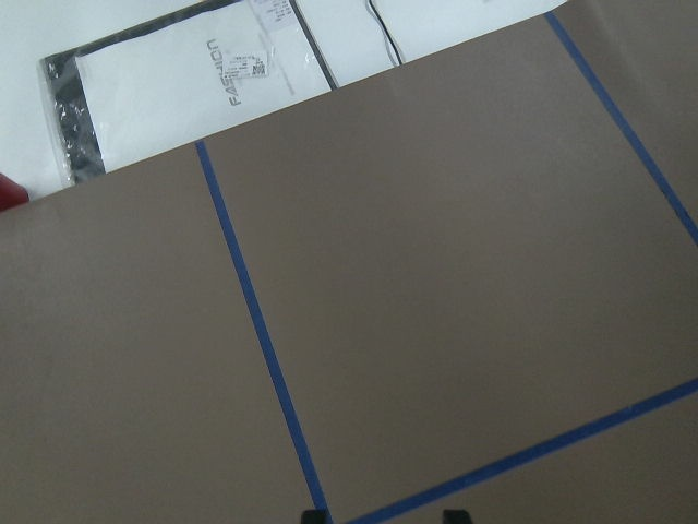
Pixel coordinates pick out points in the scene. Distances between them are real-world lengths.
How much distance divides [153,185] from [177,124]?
0.15 m

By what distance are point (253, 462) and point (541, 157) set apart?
15.23 inches

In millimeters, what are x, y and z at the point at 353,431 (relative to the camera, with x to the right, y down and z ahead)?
(4, 141, 429)

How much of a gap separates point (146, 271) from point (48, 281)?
97 millimetres

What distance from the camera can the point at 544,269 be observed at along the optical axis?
46.1 cm

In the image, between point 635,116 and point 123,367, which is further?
point 635,116

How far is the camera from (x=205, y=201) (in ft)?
1.66

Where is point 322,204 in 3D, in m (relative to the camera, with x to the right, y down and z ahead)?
(-0.027, -0.059, 0.496)

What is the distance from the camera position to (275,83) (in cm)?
64.6

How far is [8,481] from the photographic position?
17.10 inches

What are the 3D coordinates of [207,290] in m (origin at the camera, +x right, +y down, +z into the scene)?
(-0.133, 0.024, 0.476)

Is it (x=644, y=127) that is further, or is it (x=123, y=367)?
(x=644, y=127)

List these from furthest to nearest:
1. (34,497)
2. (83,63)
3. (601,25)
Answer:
(83,63) > (601,25) > (34,497)

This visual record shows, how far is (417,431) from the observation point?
425 mm

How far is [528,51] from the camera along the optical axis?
534mm

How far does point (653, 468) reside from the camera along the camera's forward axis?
1.326ft

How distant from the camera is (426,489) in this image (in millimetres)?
411

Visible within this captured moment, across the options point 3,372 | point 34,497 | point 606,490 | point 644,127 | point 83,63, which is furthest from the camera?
point 83,63

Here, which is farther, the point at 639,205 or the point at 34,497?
the point at 639,205

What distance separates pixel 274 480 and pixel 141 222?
276 millimetres

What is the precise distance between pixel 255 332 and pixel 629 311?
0.33 m

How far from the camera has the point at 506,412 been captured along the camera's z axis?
1.395ft

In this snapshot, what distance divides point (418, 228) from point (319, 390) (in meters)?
0.17
